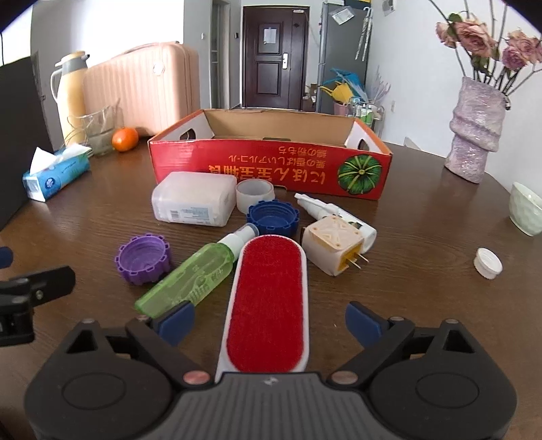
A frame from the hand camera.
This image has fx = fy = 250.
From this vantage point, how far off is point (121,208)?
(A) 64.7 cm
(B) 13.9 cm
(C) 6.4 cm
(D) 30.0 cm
D
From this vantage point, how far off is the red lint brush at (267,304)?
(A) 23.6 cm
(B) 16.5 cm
B
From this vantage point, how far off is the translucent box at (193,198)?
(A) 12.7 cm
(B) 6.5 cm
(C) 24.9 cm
C
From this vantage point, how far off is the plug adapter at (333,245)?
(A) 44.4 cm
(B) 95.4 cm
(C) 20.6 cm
C
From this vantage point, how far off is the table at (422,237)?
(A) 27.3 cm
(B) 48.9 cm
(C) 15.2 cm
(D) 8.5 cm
A
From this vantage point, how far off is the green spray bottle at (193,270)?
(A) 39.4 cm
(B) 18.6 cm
B
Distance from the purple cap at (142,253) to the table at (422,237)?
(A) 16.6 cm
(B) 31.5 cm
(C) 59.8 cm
B
